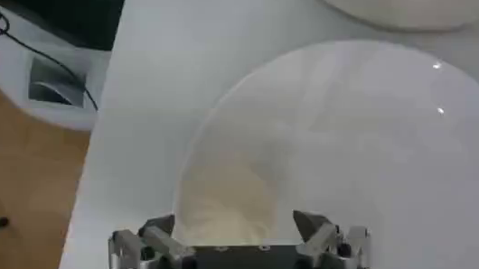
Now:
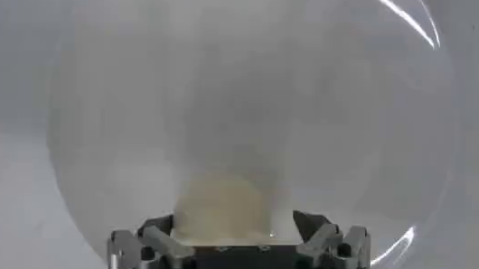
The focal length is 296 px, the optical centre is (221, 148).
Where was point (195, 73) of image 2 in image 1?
[305, 172]
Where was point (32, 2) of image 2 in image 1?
[171, 94]
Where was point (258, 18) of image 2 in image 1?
[366, 131]
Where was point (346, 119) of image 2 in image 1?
[445, 233]
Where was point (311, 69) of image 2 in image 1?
[412, 181]
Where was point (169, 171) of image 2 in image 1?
hidden
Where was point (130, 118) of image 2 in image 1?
[243, 205]
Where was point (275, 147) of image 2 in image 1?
[373, 250]
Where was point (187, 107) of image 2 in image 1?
[295, 202]
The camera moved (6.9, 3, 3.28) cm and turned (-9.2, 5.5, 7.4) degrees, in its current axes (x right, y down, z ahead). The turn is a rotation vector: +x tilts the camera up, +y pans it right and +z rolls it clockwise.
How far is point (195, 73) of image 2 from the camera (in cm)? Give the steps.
Same point in image 1: (305, 172)
Lens distortion: small
Without the rotation = (305, 172) rotated by (9.2, -5.5, -7.4) degrees = (275, 115)
Disparity in x = 275 − 195 = 80 px
Pixels from centre = 275 − 221 = 54 px
Depth = (focal length × move right − pixels from centre × move ahead) ÷ disparity = (296 × 6.9 − 54 × 3.28) ÷ 80 = (2042.4 − 177.12) ÷ 80 = 1865.28 ÷ 80 = 23.3 cm
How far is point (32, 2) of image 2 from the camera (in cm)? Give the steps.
Same point in image 1: (171, 94)
Lens distortion: small
Without the rotation = (171, 94) rotated by (9.2, -5.5, -7.4) degrees = (128, 51)
Disparity in x = 128 − 32 = 96 px
Pixels from centre = 128 − 221 = -93 px
Depth = (focal length × move right − pixels from centre × move ahead) ÷ disparity = (296 × 6.9 − (-93) × 3.28) ÷ 96 = (2042.4 − (-305.04)) ÷ 96 = 2347.44 ÷ 96 = 24.5 cm
